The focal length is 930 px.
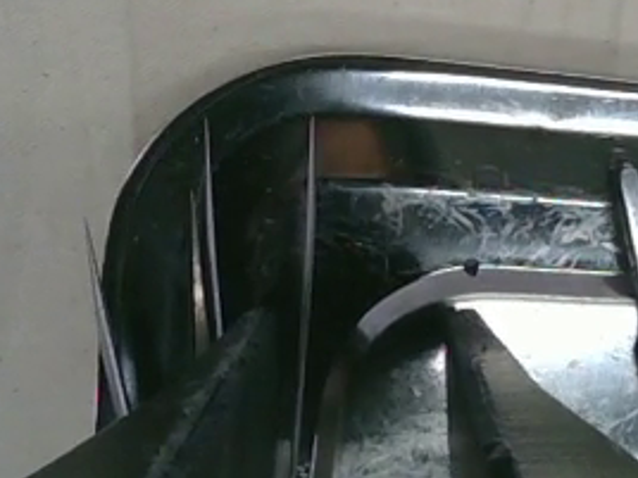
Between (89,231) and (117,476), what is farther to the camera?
(89,231)

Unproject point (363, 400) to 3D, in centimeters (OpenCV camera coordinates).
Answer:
(0.8, 2.6, 15.6)

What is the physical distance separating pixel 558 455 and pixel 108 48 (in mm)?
89

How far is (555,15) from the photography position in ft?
0.47

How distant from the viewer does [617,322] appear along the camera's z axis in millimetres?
158

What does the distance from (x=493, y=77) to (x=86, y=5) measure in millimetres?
61

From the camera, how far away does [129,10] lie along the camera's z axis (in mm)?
138

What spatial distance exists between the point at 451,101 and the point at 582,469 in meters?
0.07

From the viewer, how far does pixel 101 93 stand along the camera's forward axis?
5.54 inches

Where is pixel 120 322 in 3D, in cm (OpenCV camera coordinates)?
(-3.0, 1.2, 14.5)

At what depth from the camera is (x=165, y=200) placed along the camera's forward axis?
0.14 meters

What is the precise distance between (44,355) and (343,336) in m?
0.05

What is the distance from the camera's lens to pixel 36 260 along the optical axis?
0.483 feet

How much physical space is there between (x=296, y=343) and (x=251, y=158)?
0.03 meters

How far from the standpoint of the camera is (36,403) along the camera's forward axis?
153mm

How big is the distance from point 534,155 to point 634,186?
1.8 cm

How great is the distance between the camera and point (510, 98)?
14.1 centimetres

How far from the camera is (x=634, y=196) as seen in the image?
14.8 cm

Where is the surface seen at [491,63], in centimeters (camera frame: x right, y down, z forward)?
(2.7, -2.8, 14.4)

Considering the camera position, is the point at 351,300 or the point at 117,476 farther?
the point at 351,300
